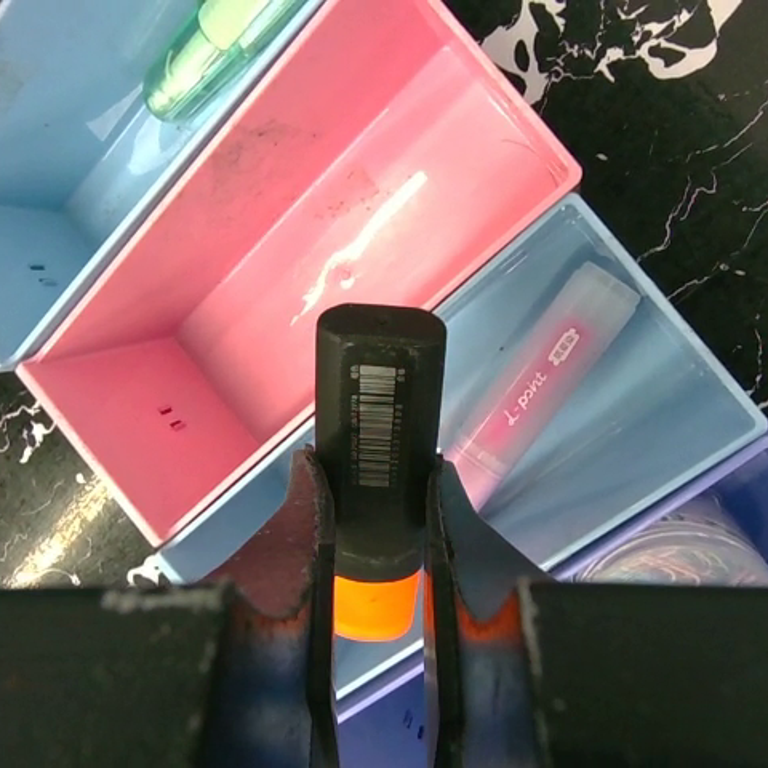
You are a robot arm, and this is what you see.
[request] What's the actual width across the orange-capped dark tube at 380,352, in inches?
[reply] 0.9 inches.
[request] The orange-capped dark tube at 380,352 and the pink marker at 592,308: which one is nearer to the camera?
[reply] The orange-capped dark tube.
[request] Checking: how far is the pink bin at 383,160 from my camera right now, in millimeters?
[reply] 224 millimeters.
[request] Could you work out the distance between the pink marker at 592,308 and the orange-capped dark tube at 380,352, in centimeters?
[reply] 11.3 centimeters.
